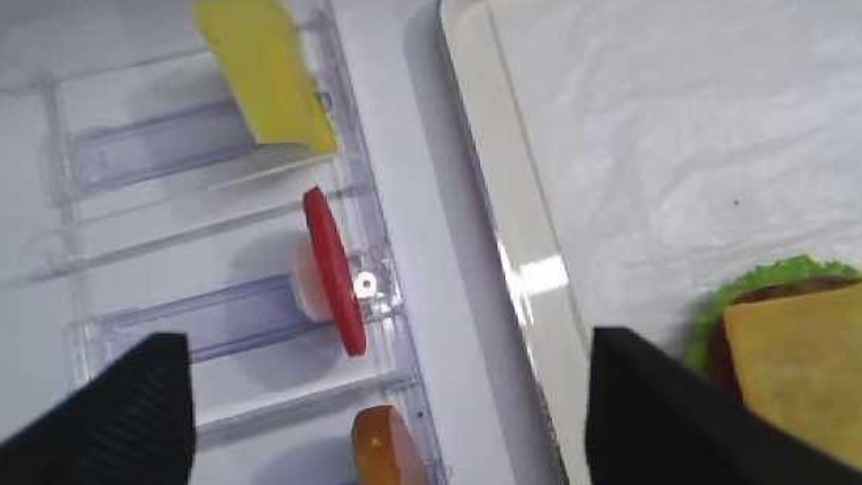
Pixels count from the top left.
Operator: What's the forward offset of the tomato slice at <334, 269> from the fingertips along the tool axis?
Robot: 21.9 centimetres.
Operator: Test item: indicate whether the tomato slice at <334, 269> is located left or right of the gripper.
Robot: Left.
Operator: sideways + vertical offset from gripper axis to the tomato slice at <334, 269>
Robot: 2.3 centimetres to the left and 8.8 centimetres down.
